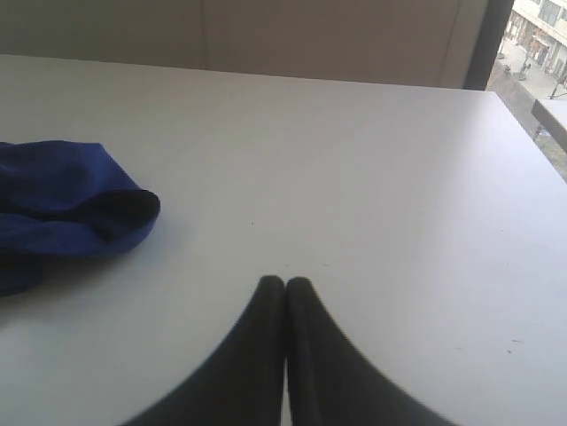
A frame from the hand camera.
Which of point column 130, row 77 and point column 266, row 41 is the camera farther from?
(A) point column 130, row 77
(B) point column 266, row 41

(B) point column 266, row 41

If I'm looking through this camera, how far away is point column 14, row 183?
(A) 109.6 cm
(B) 77.3 cm
(C) 38.5 cm
(D) 54.5 cm

(C) 38.5 cm

Estimate how far from the lens point column 360, row 188 is.
(A) 22.6 cm
(B) 11.1 cm
(C) 46.1 cm

(C) 46.1 cm

100 cm: is point column 244, row 159 farther than that from the camera?
(A) Yes
(B) No

(B) No

Determine whether point column 112, row 379 is positioned farther from the camera than point column 177, row 307.
(A) Yes
(B) No

(B) No

Taking depth into account, what's the distance between point column 14, row 183 and point column 266, row 41?
(A) 35.8 cm
(B) 58.7 cm
(C) 21.9 cm
(D) 13.4 cm

(B) 58.7 cm

How far is point column 112, row 379 located from point column 177, row 307?
(A) 6.5 cm
(B) 3.6 cm
(C) 11.8 cm
(D) 2.0 cm

(A) 6.5 cm

Please estimate how far point column 244, row 159 lies from point column 360, row 188.
(A) 7.6 cm
(B) 13.7 cm

(B) 13.7 cm

